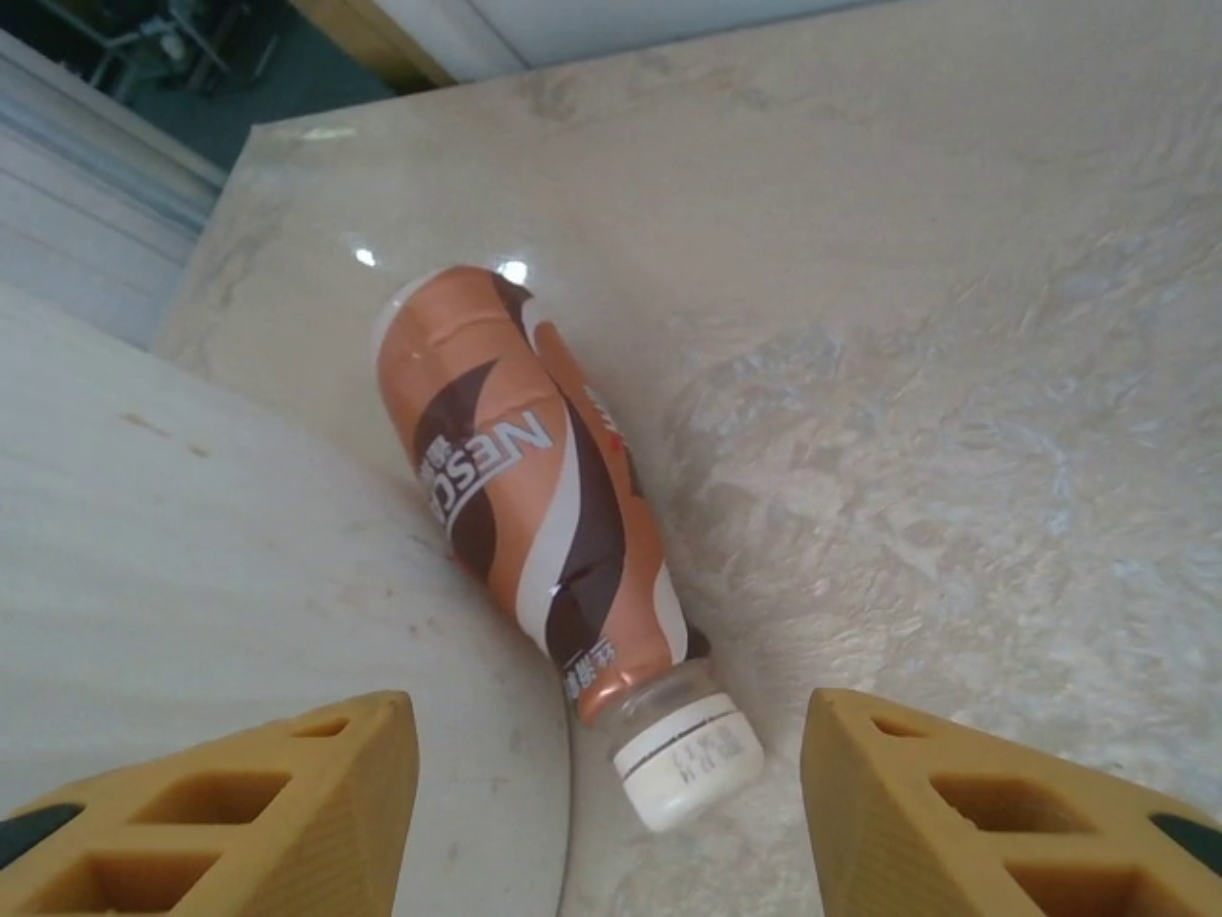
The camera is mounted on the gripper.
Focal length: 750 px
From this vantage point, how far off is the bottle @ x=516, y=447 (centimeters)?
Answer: 19.4 centimeters
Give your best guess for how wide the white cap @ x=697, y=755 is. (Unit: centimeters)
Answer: 2.1 centimeters
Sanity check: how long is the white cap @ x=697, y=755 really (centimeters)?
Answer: 3.1 centimeters
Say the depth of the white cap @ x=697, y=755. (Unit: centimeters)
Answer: 16.4 centimeters
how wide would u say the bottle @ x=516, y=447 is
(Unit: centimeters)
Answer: 4.6 centimeters
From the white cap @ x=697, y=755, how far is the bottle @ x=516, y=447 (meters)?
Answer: 0.085 meters
